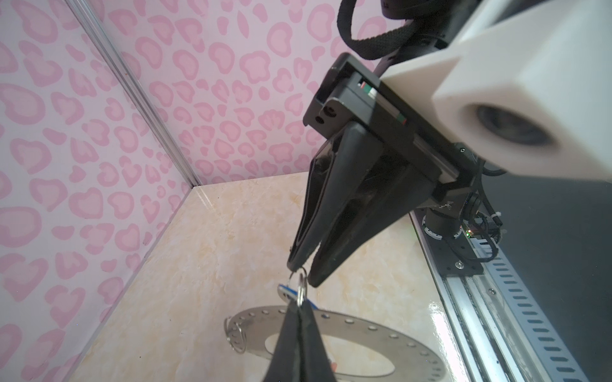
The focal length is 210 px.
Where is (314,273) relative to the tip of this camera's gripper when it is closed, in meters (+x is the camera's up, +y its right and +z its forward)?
(0.008, 0.010, 0.025)

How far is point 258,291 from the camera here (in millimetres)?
460

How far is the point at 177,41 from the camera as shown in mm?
577

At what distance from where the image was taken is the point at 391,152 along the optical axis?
112 mm

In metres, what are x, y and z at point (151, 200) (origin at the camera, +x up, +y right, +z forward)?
(-0.027, -0.464, 0.681)

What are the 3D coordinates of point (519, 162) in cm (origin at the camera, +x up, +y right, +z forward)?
(0.8, 6.4, 6.2)

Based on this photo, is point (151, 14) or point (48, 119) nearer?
point (48, 119)

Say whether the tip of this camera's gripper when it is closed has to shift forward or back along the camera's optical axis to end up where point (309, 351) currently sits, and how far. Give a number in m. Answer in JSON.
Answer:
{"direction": "back", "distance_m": 0.029}

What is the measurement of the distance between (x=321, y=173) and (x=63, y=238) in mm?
620

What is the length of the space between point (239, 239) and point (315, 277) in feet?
1.620

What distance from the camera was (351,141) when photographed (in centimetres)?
10.8

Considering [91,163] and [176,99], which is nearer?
[91,163]

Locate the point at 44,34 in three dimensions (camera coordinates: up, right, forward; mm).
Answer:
(323, -556, 471)

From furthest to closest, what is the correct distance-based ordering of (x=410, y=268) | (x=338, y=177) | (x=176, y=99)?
(x=176, y=99) > (x=410, y=268) > (x=338, y=177)

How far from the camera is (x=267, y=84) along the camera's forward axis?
63.0cm

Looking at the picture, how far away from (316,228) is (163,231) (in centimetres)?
72.3

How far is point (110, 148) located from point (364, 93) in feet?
2.354

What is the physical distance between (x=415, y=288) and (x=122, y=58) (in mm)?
910

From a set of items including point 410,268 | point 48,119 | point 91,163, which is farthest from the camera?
point 91,163

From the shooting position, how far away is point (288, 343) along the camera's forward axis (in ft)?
0.227

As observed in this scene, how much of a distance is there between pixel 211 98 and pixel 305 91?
29.0cm

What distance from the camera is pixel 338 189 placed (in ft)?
0.365

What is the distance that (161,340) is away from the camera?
43.1cm

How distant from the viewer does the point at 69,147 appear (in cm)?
49.4

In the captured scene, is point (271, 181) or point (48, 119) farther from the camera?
point (271, 181)

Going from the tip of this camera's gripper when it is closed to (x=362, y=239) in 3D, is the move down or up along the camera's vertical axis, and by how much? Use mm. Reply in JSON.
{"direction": "up", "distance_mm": 27}

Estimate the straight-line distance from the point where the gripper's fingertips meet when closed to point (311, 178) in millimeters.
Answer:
84
